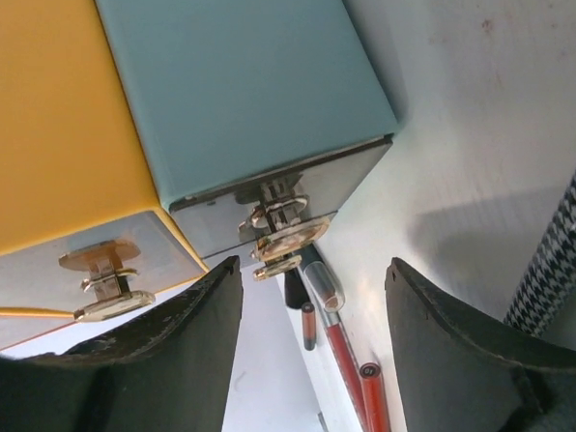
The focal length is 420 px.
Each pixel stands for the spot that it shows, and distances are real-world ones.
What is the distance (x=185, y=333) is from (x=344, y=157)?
0.221 ft

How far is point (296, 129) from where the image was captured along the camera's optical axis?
118mm

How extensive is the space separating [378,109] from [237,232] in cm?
7.2

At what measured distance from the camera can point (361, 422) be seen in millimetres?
301

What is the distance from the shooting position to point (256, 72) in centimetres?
12.0

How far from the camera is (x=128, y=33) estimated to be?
0.383 feet

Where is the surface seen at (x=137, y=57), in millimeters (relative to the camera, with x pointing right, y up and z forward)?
(-41, 43, 116)

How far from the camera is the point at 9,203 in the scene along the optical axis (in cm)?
10.6

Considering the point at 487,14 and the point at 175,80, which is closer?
the point at 487,14

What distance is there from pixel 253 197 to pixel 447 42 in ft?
0.224

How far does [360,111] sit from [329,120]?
10 mm

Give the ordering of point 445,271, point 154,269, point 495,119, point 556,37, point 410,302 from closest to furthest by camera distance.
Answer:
point 556,37
point 495,119
point 410,302
point 445,271
point 154,269

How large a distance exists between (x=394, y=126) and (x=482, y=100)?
35 millimetres

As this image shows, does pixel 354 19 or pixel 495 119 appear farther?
pixel 354 19

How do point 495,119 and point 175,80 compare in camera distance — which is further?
point 175,80

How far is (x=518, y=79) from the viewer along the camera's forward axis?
0.256 ft

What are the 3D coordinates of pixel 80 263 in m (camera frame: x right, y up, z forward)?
(-0.068, -0.016, 0.143)

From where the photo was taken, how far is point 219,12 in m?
0.122

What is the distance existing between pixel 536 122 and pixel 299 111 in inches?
2.47

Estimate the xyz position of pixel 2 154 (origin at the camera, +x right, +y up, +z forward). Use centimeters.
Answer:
(-7.0, 1.5, 10.7)

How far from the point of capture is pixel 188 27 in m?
0.120

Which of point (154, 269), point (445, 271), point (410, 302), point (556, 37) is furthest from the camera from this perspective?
point (154, 269)

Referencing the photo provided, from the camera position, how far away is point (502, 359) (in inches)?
2.44
